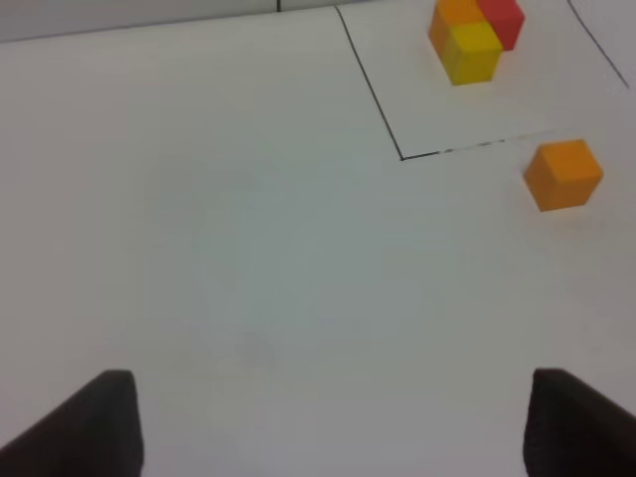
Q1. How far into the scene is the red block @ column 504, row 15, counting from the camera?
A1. Around 56.7 centimetres.

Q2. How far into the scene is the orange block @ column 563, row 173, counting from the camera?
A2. Around 46.1 centimetres.

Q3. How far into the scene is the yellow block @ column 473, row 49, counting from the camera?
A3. Around 54.7 centimetres.

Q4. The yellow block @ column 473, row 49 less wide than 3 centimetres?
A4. No.

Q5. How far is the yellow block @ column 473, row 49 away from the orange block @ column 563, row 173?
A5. Around 15.5 centimetres.

